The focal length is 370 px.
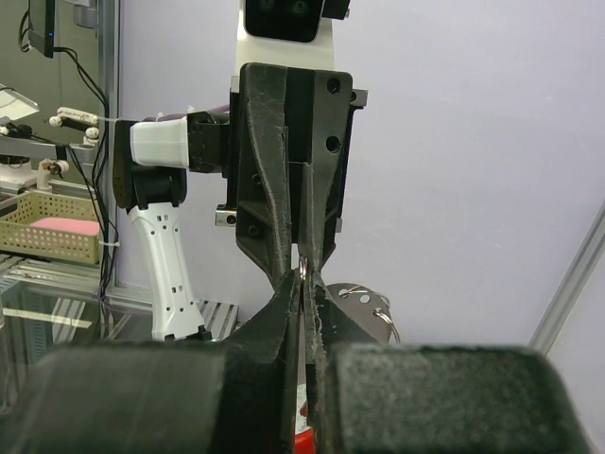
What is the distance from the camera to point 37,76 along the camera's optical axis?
83.23 inches

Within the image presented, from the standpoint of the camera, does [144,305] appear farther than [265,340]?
Yes

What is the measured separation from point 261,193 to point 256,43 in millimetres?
86

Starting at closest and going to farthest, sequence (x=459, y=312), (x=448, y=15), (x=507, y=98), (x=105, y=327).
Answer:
(x=448, y=15) < (x=507, y=98) < (x=105, y=327) < (x=459, y=312)

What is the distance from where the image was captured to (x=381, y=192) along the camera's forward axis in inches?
29.99

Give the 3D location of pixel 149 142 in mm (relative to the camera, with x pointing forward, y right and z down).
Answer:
(465, -197, -112)

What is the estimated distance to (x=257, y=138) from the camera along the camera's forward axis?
0.186 meters

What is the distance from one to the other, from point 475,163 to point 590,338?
17.45 inches

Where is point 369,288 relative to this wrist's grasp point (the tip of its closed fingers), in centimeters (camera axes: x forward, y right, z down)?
(69.5, 14.5, 11.1)

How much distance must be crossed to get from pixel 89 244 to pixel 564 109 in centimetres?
105.3

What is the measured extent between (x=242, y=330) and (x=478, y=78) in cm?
74.6

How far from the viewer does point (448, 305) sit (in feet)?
2.813

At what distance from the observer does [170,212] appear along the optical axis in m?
0.536

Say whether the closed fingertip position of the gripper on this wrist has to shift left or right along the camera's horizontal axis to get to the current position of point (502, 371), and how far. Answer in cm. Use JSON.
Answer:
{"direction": "right", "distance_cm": 1.8}

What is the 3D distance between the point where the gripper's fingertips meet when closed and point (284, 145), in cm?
7.4

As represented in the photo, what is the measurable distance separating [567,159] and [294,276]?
81.1cm

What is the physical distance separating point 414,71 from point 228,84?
13.58 inches

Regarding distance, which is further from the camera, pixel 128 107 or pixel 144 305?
pixel 144 305

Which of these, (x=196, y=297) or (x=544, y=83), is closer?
(x=544, y=83)

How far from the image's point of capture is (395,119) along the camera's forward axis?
709mm

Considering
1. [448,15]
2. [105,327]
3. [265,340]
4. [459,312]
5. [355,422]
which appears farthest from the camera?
[459,312]

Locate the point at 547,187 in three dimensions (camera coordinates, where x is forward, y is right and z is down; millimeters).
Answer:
(752, 496, -89)

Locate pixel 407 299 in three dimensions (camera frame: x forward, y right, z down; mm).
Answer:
(853, 235, 157)

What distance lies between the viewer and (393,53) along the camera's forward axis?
667mm

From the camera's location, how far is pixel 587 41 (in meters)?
0.653

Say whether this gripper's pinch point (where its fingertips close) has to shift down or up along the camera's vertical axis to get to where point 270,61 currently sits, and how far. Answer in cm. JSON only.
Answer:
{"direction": "up", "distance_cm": 11.6}

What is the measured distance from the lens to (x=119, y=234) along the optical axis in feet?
2.606
